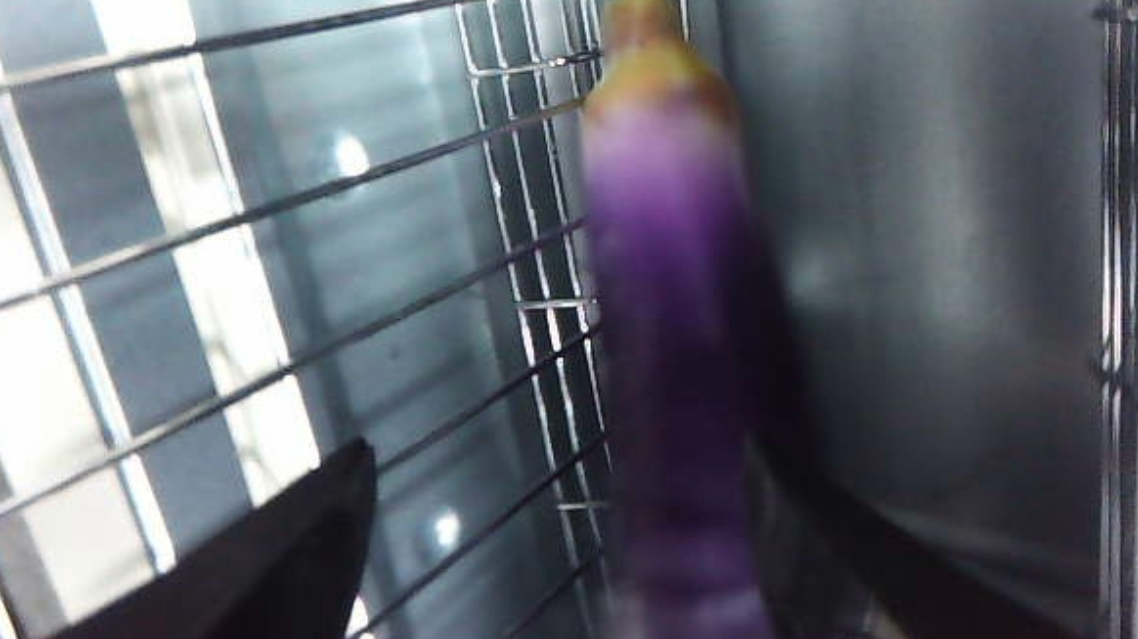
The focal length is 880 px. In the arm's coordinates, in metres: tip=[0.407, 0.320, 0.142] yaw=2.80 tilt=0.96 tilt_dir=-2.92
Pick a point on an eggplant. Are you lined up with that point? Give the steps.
Eggplant: at (679, 376)
Spot straight below the gripper: (198, 415)
Error right in the picture ≈ 0.063 m
Error up in the picture ≈ 0.010 m
Picture right, in the arm's axes = (cos(yaw), sin(yaw)) = (cos(2.80), sin(2.80)) = (-0.942, 0.335)
Picture up, in the arm's axes = (-sin(yaw), cos(yaw)) = (-0.335, -0.942)
Move = error right * picture right + error up * picture up = 0.063 * (-0.942, 0.335) + 0.010 * (-0.335, -0.942) = (-0.063, 0.012) m
Target = tip + move = (0.407, 0.320) + (-0.063, 0.012) = (0.344, 0.332) m
Distance to move = sqrt((-0.063)^2 + 0.012^2) = 0.064 m
Lined up (within 0.02 m)? 0.064 >= 0.02, so no
